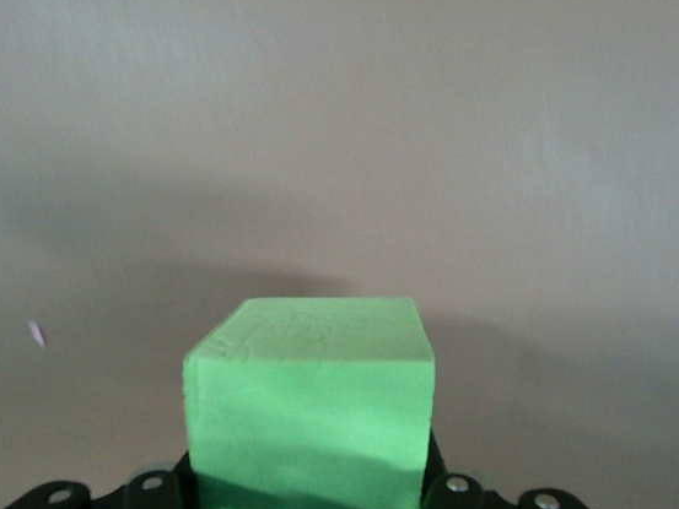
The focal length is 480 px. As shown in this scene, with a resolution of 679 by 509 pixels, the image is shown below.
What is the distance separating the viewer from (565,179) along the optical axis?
214mm

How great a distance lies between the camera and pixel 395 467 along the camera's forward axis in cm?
10.4

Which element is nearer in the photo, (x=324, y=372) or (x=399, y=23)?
(x=324, y=372)

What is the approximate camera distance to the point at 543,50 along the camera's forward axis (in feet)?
0.682

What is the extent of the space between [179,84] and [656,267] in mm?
236

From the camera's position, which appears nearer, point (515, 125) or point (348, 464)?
point (348, 464)

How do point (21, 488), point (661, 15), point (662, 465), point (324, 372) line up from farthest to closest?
point (21, 488) → point (662, 465) → point (661, 15) → point (324, 372)

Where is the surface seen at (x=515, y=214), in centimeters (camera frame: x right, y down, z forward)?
(8.1, -1.9, 21.7)

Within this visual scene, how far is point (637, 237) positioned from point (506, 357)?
0.081m

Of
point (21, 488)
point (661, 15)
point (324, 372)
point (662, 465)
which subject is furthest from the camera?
point (21, 488)

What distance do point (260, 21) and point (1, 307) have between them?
0.193 meters

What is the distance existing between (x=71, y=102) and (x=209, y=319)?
122 millimetres

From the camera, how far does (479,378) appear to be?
0.751 feet

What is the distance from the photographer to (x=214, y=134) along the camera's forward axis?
22.5 cm

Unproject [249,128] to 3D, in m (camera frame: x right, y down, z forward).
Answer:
(-0.041, -0.058, 0.223)

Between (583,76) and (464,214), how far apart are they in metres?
0.078

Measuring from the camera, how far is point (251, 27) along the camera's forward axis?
21.8 centimetres

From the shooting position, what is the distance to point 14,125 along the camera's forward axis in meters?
0.233

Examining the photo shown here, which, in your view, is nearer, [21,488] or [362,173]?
[362,173]

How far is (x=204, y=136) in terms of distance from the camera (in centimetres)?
22.6

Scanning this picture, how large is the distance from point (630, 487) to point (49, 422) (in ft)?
0.995

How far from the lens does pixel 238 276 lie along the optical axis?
0.764 ft

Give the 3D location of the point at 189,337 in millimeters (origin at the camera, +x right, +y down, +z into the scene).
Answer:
(-75, 42, 239)
